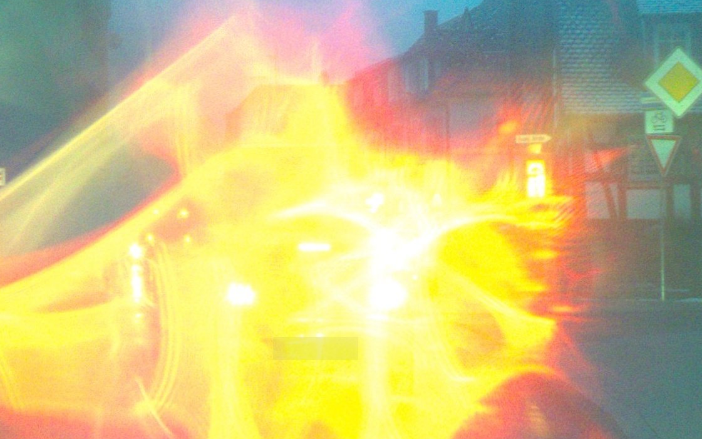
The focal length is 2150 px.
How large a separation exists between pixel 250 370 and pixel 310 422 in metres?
0.65

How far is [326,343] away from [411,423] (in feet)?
3.13

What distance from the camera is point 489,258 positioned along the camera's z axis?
4546cm

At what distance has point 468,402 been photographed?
17.5 m

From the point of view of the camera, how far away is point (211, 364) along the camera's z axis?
1784 cm

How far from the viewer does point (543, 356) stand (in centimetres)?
2417

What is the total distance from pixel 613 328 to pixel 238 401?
24.4 ft

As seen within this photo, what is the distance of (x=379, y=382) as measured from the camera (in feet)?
57.8

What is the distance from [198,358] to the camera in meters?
17.8

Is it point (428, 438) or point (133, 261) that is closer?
point (428, 438)

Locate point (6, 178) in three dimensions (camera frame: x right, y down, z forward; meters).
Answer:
(-8.71, -1.03, 54.79)

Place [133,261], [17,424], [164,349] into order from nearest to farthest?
[164,349] < [17,424] < [133,261]

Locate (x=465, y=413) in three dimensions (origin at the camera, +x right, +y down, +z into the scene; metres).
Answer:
(0.94, 1.58, 17.60)

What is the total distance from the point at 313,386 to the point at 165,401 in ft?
4.02

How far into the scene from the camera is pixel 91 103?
7025 cm

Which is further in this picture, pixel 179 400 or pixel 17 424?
pixel 17 424

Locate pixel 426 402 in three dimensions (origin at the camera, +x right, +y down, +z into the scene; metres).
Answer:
(0.62, 1.50, 17.63)

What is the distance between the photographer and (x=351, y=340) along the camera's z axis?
1760 centimetres

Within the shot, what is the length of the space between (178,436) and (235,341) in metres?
0.90

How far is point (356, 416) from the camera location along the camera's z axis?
693 inches

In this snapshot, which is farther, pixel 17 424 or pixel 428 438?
pixel 17 424

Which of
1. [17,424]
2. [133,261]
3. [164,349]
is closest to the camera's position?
[164,349]

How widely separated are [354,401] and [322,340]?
1.83 feet
